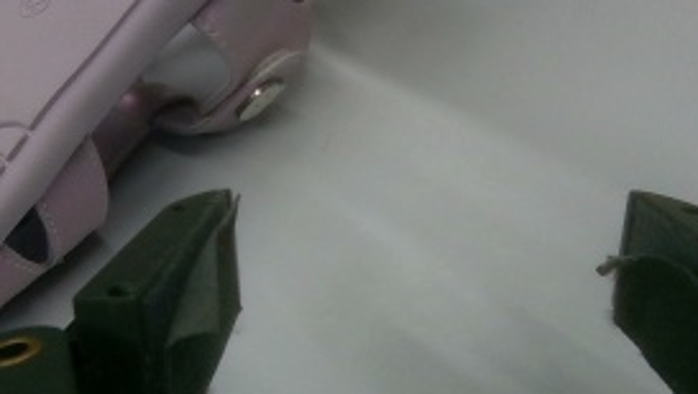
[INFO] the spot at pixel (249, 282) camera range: 15.1 centimeters
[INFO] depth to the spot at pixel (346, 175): 16.6 centimeters
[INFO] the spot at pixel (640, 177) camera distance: 15.0 centimeters
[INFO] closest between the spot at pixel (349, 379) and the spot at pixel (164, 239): the spot at pixel (164, 239)
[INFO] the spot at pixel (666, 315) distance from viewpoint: 8.4 centimeters
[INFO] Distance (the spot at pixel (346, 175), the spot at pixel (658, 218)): 9.5 centimeters
